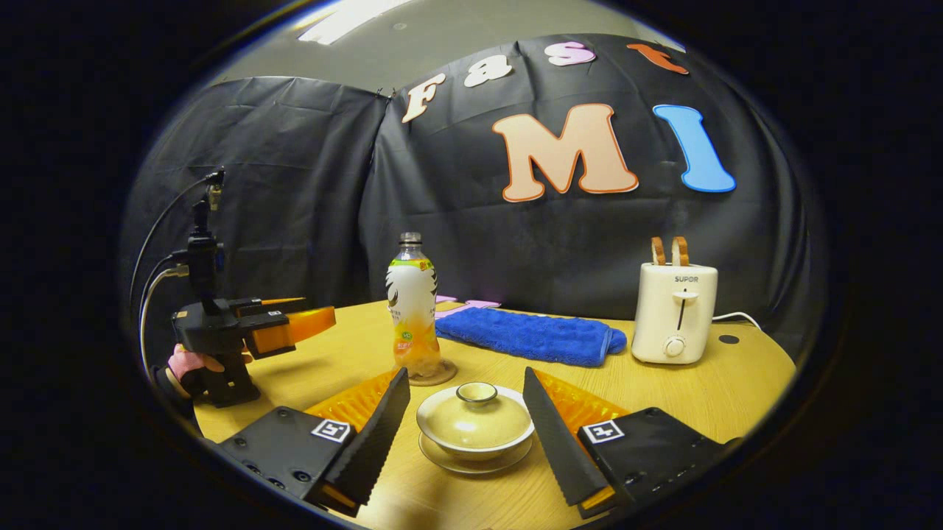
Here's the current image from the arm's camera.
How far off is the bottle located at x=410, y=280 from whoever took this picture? approximately 0.272 m
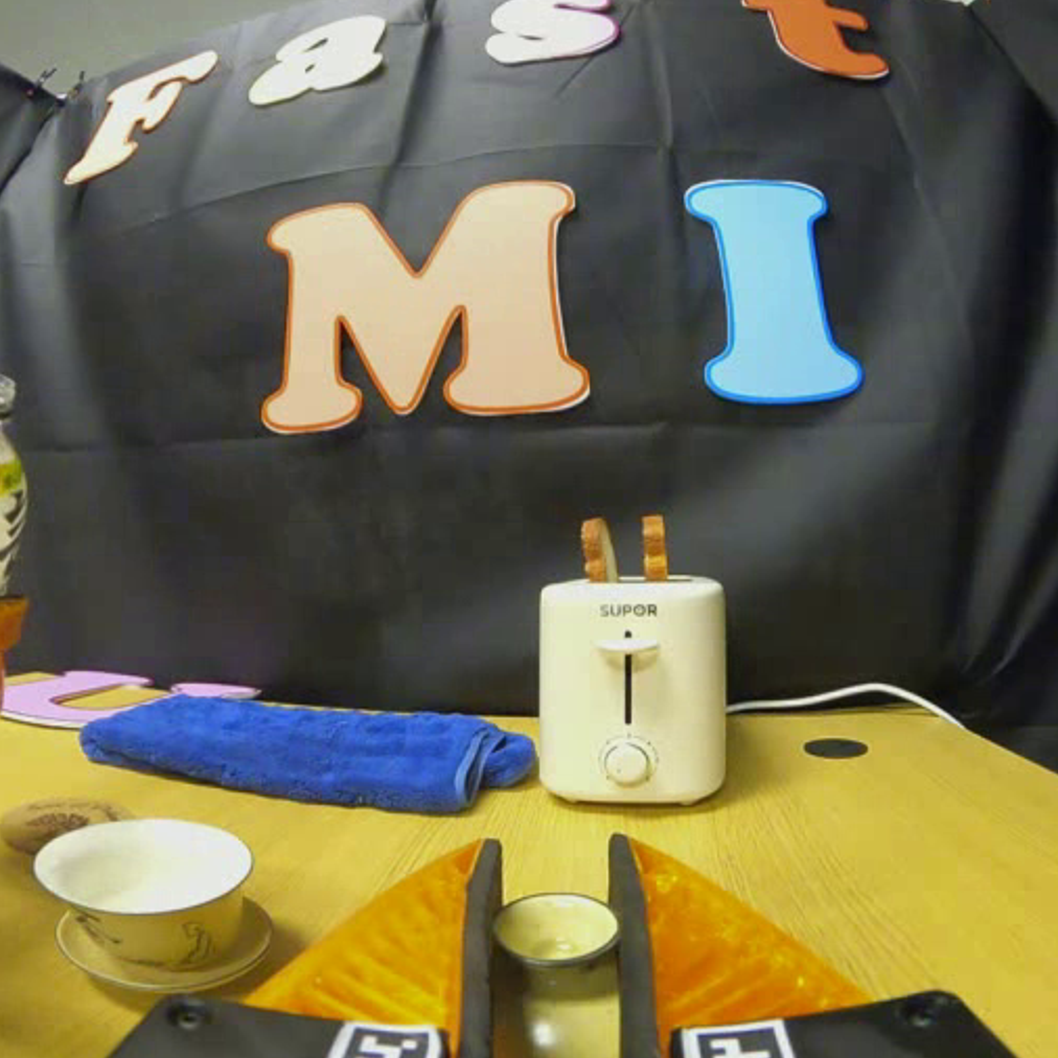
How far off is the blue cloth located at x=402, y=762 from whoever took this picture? approximately 0.467 m
